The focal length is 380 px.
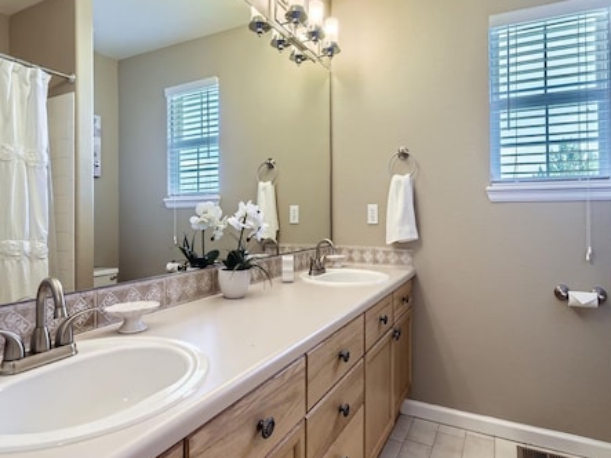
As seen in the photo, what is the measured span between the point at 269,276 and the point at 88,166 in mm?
949

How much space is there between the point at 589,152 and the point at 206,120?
1.82m

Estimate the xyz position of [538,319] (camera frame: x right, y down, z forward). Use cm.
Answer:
(119, 45, 196)

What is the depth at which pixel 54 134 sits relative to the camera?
40.6 inches

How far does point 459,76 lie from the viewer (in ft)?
6.75

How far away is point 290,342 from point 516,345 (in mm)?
1572

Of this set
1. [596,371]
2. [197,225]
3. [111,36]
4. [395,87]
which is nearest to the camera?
[111,36]

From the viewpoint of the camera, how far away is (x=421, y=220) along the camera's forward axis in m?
2.20

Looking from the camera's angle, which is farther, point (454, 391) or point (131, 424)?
point (454, 391)

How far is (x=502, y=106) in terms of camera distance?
6.55 feet

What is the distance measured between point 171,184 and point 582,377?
6.92ft

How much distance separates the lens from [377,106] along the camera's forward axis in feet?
7.54

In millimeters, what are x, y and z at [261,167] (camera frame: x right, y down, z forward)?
(-225, -319, 1940)

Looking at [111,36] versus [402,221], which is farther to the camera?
[402,221]

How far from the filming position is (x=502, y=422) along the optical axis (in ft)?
6.78

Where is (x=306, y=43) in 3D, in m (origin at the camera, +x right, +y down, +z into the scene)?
(0.01, -1.12, 2.22)

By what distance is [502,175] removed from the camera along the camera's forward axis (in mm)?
2006

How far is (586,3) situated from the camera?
70.4 inches

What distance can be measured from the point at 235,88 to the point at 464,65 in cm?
127

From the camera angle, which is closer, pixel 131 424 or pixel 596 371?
pixel 131 424

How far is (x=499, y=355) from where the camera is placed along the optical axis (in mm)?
2065

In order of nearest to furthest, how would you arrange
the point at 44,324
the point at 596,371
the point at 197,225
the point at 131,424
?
the point at 131,424 < the point at 44,324 < the point at 197,225 < the point at 596,371

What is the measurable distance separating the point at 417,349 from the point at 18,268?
1976 millimetres
